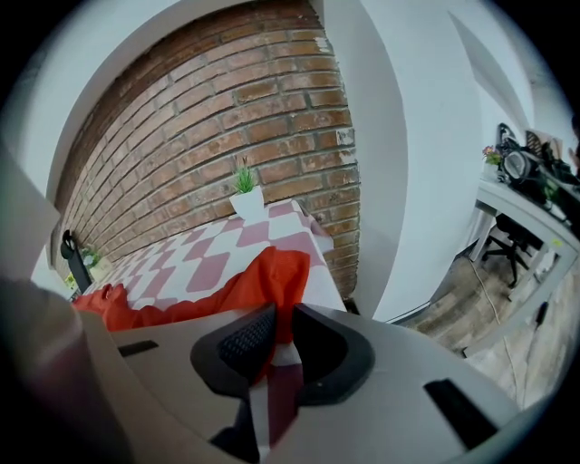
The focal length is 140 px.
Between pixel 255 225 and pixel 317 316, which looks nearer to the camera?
pixel 317 316

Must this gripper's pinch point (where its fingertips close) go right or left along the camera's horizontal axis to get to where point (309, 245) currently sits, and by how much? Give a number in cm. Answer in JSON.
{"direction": "right", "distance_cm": 4.0}

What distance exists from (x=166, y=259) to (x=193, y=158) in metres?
0.297

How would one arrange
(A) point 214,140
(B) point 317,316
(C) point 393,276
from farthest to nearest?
1. (C) point 393,276
2. (A) point 214,140
3. (B) point 317,316

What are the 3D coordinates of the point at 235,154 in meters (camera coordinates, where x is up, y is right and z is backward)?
(0.233, -0.143, -0.337)

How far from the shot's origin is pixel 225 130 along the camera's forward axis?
0.300 meters

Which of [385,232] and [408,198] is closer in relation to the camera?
[408,198]

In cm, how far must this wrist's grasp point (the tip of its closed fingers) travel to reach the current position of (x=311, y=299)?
3.5

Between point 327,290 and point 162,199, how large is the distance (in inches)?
22.13

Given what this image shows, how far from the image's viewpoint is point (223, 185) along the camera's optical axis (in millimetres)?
378

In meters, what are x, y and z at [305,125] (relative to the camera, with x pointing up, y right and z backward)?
(0.306, 0.054, -0.311)

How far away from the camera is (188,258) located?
0.834 feet

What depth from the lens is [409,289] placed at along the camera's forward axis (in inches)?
15.92

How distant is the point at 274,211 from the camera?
1.125 ft

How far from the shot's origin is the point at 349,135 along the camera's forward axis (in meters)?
0.326

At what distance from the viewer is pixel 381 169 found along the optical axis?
0.279 m

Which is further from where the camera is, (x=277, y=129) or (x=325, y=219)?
(x=325, y=219)

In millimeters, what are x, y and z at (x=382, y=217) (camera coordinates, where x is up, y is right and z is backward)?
(56, 269, -331)

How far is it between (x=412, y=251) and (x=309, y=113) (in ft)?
1.571

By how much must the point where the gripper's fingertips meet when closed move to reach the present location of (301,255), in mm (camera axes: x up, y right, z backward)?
(32, 25, -49)

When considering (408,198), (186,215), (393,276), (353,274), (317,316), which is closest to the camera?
(317,316)

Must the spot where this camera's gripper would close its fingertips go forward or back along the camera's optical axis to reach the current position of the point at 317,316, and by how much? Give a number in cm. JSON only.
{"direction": "back", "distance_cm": 2.7}

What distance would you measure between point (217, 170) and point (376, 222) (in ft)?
1.641

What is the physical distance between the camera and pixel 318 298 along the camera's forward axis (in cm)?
11.9

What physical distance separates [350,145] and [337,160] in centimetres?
6.3

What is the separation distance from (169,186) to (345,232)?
0.645 m

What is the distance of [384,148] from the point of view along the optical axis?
0.238 meters
